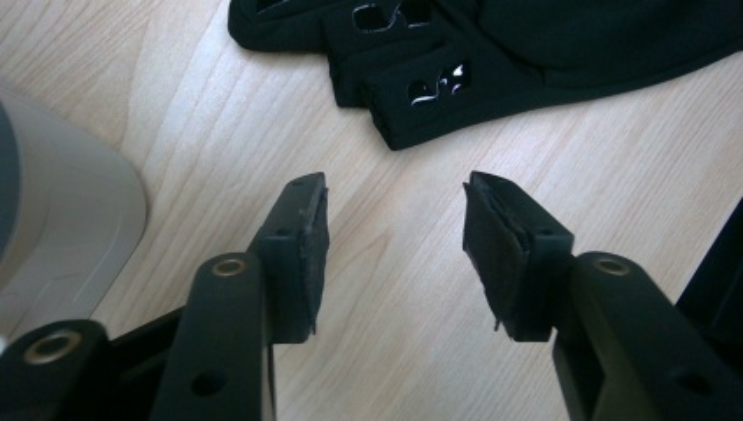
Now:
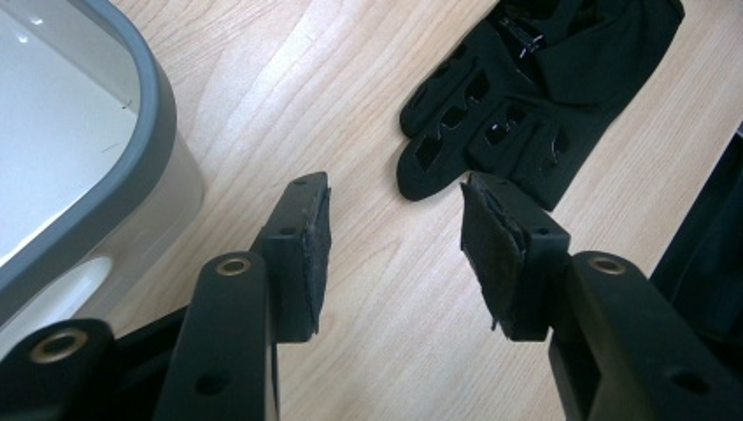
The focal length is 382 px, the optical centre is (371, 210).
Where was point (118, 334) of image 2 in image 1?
hidden
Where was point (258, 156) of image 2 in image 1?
[209, 151]
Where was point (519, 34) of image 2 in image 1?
out of view
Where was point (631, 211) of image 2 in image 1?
[686, 164]
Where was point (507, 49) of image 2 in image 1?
out of view
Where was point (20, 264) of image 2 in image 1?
out of view
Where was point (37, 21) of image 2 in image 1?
out of view
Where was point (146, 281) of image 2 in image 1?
[101, 312]
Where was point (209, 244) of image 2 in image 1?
[166, 263]
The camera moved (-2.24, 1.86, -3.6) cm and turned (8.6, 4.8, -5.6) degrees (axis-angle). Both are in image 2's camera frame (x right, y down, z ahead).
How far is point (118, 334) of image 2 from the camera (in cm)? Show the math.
Same point in image 1: hidden, so can't triangulate
Depth: about 16.3 cm
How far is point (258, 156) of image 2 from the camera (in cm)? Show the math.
Same point in image 1: (209, 151)
Lens distortion: small
Without the rotation = (209, 151) rotated by (-8.6, -4.8, 5.6) degrees = (177, 190)
Disparity in x = 177 - 258 = -81 px
Pixels from centre = 177 - 371 = -194 px
Depth = (focal length * move right - pixels from centre * move ahead) / disparity = (382 * (-2.24) - (-194) * (-3.6)) / (-81) = (-855.68 - 698.4) / (-81) = -1554.08 / (-81) = 19.2 cm
